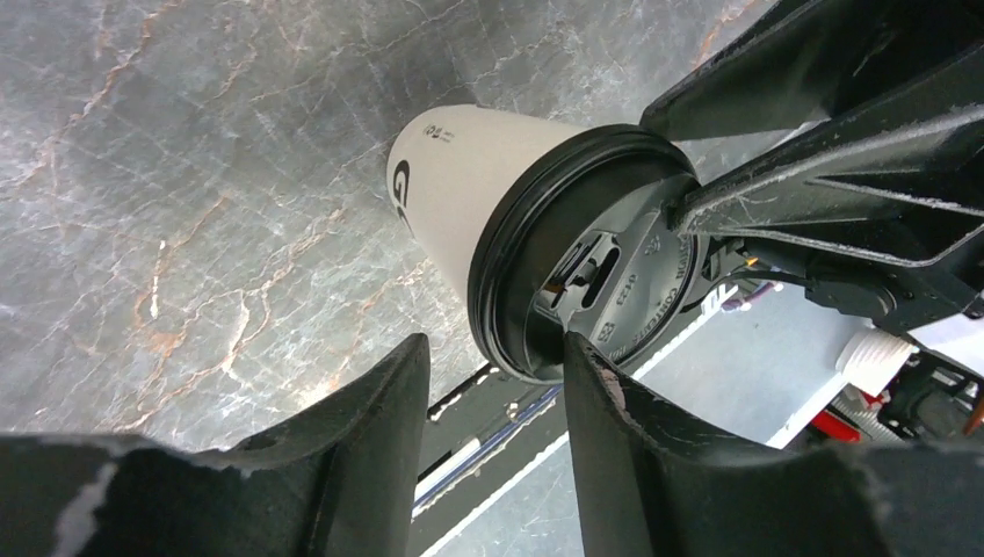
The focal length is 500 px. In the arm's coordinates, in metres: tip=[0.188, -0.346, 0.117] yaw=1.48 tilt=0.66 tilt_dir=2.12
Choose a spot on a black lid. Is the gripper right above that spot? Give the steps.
Black lid: at (583, 263)
Going straight down, the gripper lands at: (493, 342)
Error right in the image ≈ 0.021 m
Error up in the image ≈ 0.027 m
Image right, in the arm's axes = (cos(yaw), sin(yaw)) = (cos(1.48), sin(1.48)) = (0.091, 0.996)
Image up, in the arm's axes = (-sin(yaw), cos(yaw)) = (-0.996, 0.091)
Move = error right × image right + error up × image up = 0.021 × (0.091, 0.996) + 0.027 × (-0.996, 0.091) = (-0.025, 0.023) m
New position = tip + move = (0.188, -0.346) + (-0.025, 0.023) = (0.163, -0.323) m
Distance to move = √((-0.025)² + 0.023²) = 0.034 m
Lined up (within 0.02 m)? 0.034 ≥ 0.02, so no
